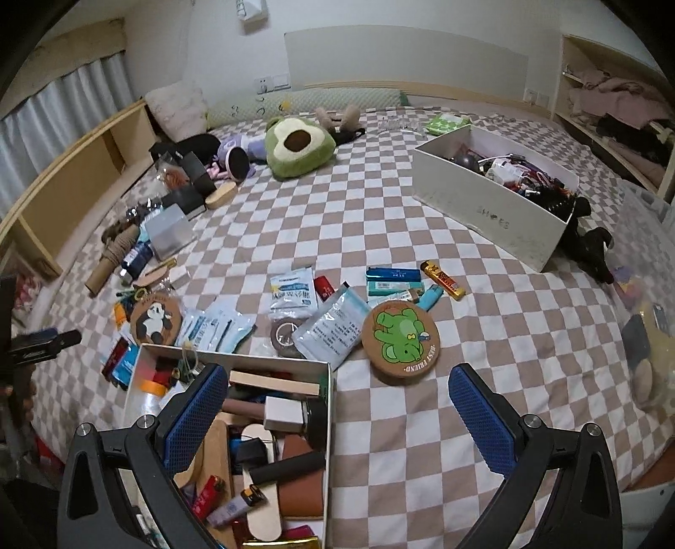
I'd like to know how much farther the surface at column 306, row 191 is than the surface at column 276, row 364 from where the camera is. Roughly 28.4 cm.
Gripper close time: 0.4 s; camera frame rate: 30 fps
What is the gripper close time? The gripper close time is 0.4 s.
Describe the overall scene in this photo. A bed with a brown and white checkered cover has many small items spread over it, including packets, round wooden-looking objects and a green avocado plush. Two white boxes full of assorted things sit on the bed, one near the front and one toward the back right. There are shelves on the right and a grey-blue curtain on the left.
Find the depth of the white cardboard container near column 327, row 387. 26.4 cm or so.
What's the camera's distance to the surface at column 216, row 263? 44.4 cm, roughly.
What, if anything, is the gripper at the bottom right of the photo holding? It isn't holding anything, as its jaws are open and apart.
